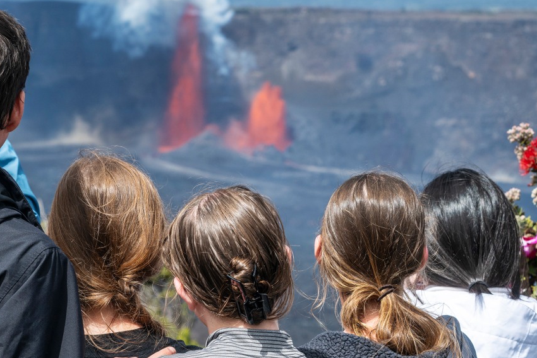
The true width of the hair clip at (x=251, y=301) is 0.04 m.
The camera sees the hair clip at (x=251, y=301) at a depth of 1.22 m.
